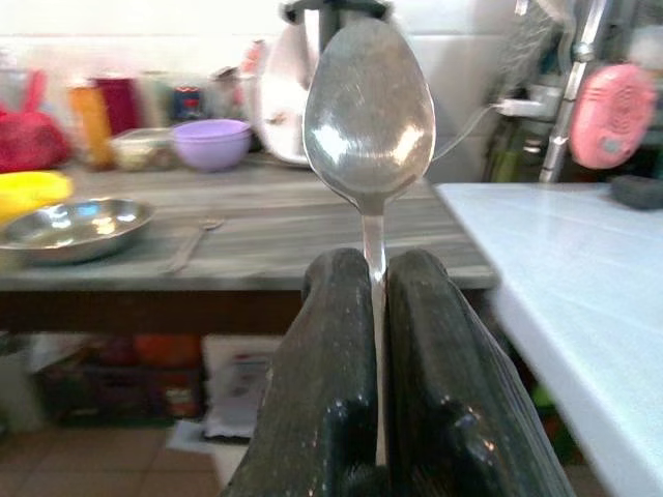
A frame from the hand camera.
Where in the image do you see a metal spoon, and how far from the camera (in m)?
(368,113), 0.122 metres
Order pixel (16,220) and pixel (427,110) by distance to the camera: which is closest?
I'd say pixel (427,110).
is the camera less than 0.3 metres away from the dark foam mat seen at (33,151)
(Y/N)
I don't see a dark foam mat.
Work out how far pixel (198,18) is from the camera's viewpoint.
Roughly 0.963 metres.
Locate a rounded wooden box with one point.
I'd need a view that shows the rounded wooden box, and this one doesn't.
